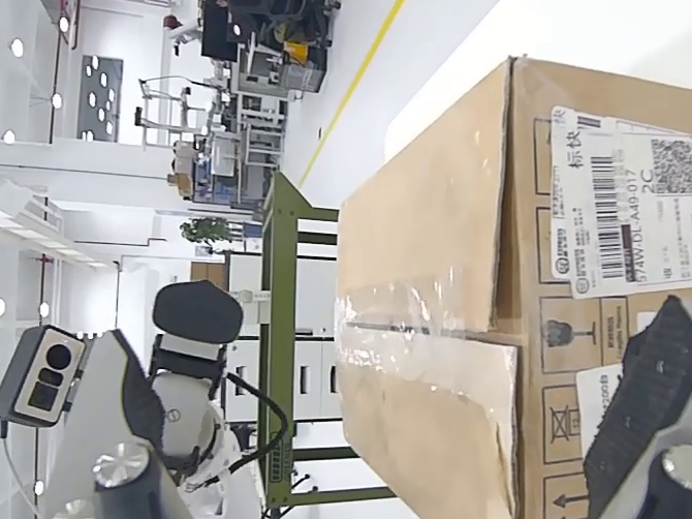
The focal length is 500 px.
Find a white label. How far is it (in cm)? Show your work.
Position in the image: (651, 208)
Edges: (653, 129), (653, 289)
Size in the image = 289 - 129 = 160 px
True size: about 7.6 cm
Depth = focal length * true size / size in the image = 500 * 7.6 / 160 = 23.8 cm
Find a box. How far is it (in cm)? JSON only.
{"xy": [499, 276], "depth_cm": 22.0}
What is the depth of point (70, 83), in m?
5.676
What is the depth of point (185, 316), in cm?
33.8
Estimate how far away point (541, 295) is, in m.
0.205
